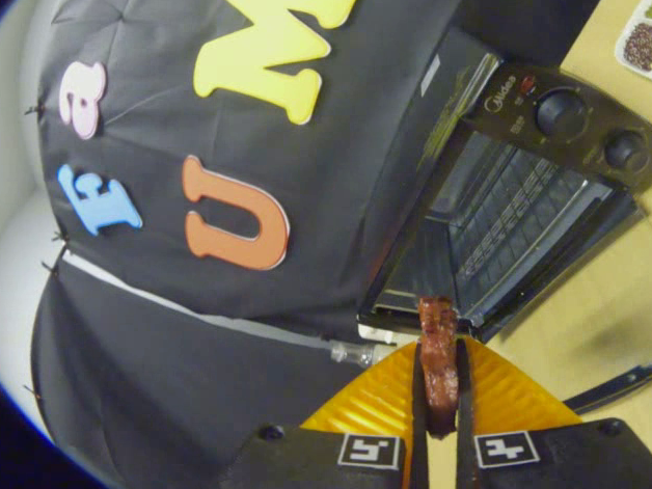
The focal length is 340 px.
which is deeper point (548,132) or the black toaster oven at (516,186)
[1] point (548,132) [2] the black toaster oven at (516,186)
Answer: 2
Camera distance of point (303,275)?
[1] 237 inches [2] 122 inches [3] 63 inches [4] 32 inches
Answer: 4
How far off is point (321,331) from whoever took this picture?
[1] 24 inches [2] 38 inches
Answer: 2
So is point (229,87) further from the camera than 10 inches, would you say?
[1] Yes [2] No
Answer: 1
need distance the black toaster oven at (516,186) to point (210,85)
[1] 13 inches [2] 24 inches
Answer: 2
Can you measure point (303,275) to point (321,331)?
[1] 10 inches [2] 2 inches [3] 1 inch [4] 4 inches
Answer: 1
